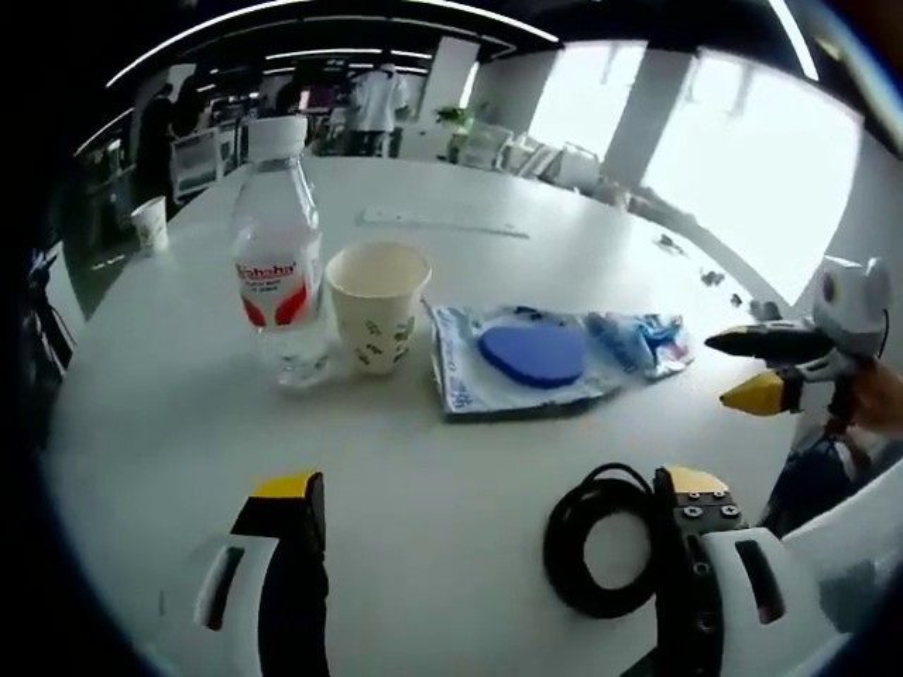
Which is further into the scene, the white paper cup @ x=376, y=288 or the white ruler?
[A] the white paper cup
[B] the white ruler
[B]
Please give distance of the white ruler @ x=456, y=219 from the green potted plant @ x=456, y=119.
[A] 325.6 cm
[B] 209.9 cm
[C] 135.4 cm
[A]
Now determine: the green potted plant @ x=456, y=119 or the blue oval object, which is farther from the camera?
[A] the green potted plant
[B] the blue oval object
[A]
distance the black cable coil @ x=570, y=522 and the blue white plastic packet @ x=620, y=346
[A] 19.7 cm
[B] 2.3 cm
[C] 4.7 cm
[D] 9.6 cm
[A]
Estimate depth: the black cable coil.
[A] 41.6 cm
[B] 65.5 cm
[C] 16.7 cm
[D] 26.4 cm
[C]
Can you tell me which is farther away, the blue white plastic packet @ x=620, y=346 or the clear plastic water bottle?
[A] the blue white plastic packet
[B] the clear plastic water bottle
[A]
